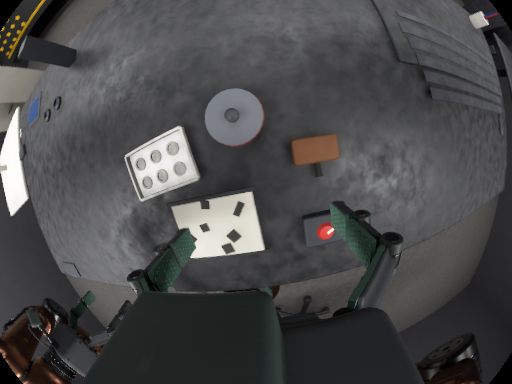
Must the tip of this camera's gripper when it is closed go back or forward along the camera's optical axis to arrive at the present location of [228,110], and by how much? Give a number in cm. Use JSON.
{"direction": "forward", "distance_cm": 16.1}

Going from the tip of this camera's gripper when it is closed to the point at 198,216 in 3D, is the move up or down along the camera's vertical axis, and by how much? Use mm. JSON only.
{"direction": "down", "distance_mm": 28}

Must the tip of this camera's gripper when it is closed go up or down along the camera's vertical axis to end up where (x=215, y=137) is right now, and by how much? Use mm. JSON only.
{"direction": "up", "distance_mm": 149}

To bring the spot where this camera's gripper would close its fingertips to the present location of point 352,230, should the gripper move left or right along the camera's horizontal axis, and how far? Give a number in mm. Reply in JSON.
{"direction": "right", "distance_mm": 66}

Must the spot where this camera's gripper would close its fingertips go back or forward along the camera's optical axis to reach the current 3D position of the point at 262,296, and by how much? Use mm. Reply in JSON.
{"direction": "back", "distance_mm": 141}

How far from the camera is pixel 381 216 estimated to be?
1.426ft

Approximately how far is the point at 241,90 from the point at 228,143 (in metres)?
0.117

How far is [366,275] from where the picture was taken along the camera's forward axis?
0.219 ft

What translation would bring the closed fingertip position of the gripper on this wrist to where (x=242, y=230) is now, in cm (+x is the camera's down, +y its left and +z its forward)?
(6.2, 3.7, 28.0)

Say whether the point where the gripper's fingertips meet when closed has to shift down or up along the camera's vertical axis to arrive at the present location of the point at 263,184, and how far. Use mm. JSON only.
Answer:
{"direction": "up", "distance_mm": 52}

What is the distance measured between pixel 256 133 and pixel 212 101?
0.387ft

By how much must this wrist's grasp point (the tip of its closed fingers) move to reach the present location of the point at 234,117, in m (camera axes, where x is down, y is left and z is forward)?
(-0.179, 0.045, 0.163)

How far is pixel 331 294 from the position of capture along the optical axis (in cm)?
147.7

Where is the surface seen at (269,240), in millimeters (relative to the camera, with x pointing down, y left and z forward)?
(127, -35, 464)

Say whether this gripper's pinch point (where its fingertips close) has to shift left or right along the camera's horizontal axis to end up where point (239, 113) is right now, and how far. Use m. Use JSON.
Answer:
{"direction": "left", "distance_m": 0.037}

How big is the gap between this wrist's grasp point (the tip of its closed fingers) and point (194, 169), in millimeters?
288

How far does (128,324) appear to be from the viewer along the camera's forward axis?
0.022 meters

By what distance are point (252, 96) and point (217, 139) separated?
0.117 meters

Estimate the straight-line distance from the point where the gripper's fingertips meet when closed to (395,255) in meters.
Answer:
0.119

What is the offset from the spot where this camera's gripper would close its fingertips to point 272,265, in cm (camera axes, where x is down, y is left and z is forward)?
(17.4, -4.4, 31.8)
